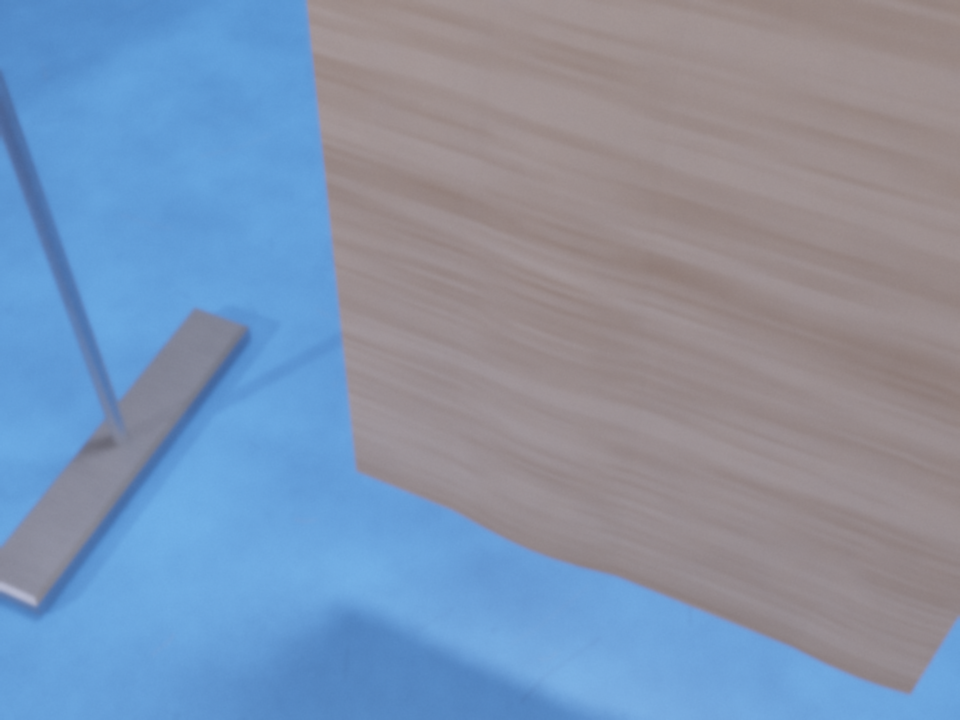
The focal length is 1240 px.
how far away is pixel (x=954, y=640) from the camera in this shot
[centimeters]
~48.9 cm.

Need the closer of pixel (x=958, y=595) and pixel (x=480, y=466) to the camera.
Pixel (x=958, y=595).

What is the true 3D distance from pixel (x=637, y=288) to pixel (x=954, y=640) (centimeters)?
~26.0 cm.

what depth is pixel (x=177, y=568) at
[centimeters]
~50.7 cm.

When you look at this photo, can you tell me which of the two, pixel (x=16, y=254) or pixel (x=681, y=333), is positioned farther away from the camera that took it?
Pixel (x=16, y=254).

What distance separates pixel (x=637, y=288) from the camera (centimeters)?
~31.7 cm.

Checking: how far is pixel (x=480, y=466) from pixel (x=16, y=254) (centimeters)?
~32.8 cm.

